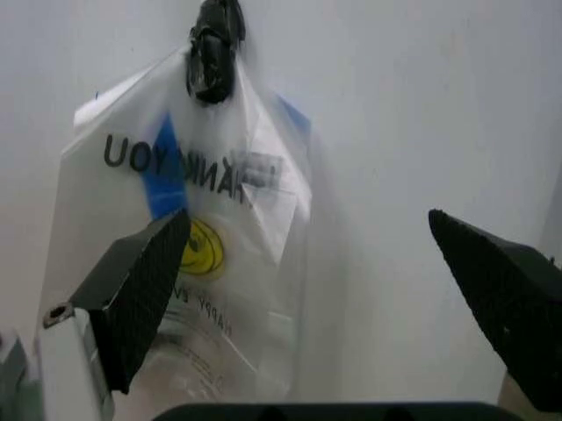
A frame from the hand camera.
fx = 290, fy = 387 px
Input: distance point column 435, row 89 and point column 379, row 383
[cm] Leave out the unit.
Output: 34.9
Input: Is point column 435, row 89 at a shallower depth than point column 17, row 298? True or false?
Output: true
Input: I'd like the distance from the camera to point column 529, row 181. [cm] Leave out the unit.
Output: 41.4
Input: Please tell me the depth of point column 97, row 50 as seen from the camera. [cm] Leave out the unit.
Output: 41.0
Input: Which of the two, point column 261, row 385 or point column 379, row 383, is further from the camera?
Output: point column 379, row 383
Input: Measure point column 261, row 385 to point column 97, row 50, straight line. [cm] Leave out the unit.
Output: 42.4
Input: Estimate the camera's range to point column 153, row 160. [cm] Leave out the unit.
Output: 38.8
